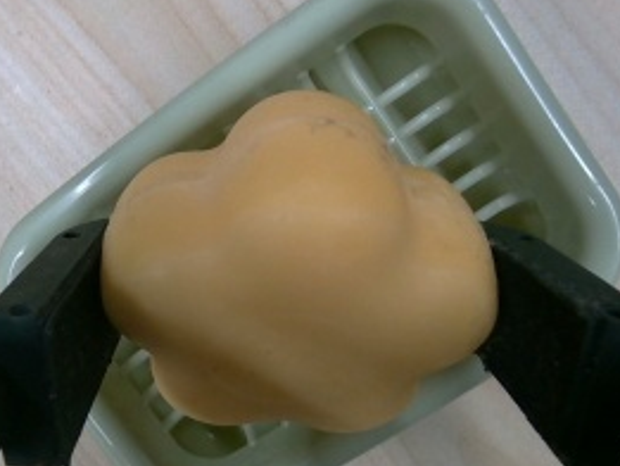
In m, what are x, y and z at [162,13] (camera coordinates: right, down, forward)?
(-0.039, -0.058, 0.130)

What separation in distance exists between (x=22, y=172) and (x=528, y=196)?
0.422 feet

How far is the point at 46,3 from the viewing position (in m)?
0.13

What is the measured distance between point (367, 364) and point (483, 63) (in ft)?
0.23

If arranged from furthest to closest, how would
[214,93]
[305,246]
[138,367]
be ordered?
[138,367], [214,93], [305,246]

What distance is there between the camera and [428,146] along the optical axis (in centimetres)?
12.5

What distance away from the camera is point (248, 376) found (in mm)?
76

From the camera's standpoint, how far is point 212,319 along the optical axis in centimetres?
7.1

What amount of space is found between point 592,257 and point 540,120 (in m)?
0.03

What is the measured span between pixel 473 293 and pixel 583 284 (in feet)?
0.05

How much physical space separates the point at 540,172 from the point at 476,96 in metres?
0.02

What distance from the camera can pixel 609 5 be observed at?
0.443ft

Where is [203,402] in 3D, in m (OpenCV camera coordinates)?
(-0.017, 0.027, 0.082)

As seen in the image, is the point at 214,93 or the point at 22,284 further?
the point at 214,93

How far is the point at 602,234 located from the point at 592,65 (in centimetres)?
5.1

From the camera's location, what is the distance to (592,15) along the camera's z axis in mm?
135

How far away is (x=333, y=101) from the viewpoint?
0.08 m

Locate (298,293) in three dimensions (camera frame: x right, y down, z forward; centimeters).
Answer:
(-0.2, 0.8, 6.9)

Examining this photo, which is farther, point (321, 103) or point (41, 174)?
point (41, 174)

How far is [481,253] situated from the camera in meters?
0.08

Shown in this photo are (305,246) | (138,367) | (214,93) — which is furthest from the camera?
(138,367)

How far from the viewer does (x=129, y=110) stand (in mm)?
134

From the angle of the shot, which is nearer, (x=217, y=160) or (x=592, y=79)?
(x=217, y=160)
